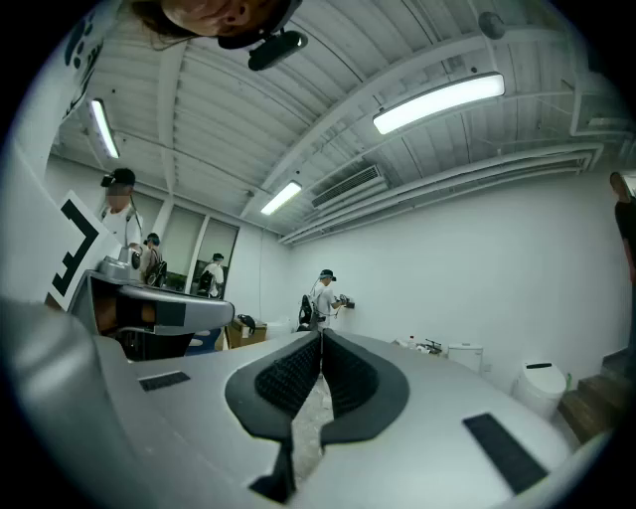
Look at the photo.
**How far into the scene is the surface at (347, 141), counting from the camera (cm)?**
162.5 centimeters.

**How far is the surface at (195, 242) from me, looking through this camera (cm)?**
297.8 centimeters.

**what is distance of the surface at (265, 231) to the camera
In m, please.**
4.094 meters.

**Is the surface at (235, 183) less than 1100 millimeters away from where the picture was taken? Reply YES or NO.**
NO.

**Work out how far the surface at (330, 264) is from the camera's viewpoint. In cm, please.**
310.8 centimeters.

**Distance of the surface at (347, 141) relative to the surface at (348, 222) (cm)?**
155.2 centimeters.

